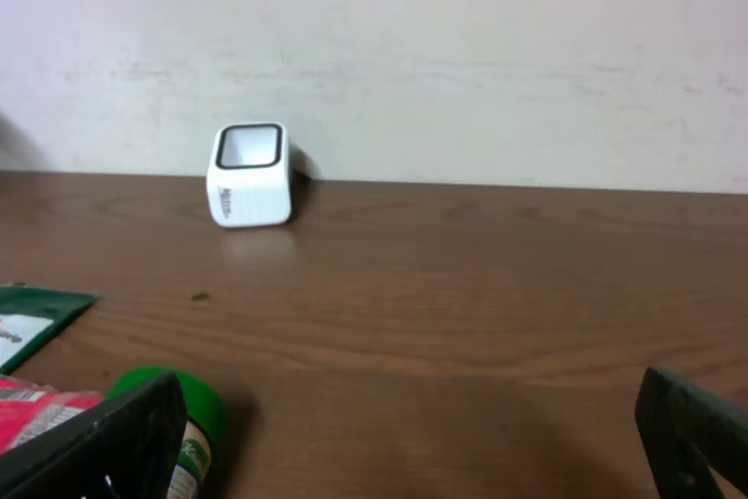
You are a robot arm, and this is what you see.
Prompt: If you edit the photo so the pale green packet at [18, 313] and the green-lidded jar at [207, 420] trade places, would the green-lidded jar at [207, 420] then be on the left or right of the pale green packet at [18, 313]?
Response: Left

Prompt: As a diptych made by cutting this image in two, which panel omits the green-lidded jar at [207, 420], left or right?
Response: Right

Prompt: If the photo were rotated a quarter turn counterclockwise, would the pale green packet at [18, 313] end up nearer the top or bottom?
Response: Bottom

